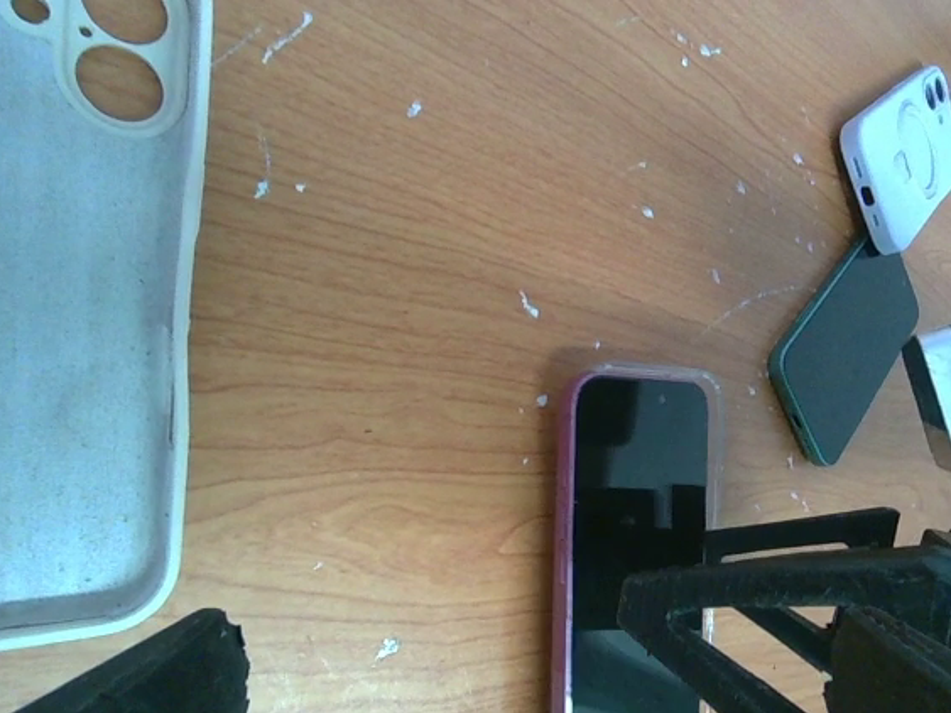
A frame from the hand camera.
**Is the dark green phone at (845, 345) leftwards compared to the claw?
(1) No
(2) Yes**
1

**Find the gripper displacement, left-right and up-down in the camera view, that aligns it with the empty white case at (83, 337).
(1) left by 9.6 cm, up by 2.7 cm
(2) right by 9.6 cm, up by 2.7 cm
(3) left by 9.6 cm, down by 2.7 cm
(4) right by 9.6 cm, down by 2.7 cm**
1

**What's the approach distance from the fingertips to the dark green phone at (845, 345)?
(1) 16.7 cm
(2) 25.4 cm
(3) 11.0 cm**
2

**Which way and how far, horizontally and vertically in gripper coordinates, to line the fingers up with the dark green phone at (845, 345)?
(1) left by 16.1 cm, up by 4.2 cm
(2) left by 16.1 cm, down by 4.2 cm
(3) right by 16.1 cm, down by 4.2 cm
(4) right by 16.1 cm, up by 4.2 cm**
3

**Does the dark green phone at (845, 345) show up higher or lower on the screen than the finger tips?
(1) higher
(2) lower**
1

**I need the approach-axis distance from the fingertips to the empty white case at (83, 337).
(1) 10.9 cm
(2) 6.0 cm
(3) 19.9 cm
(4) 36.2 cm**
2

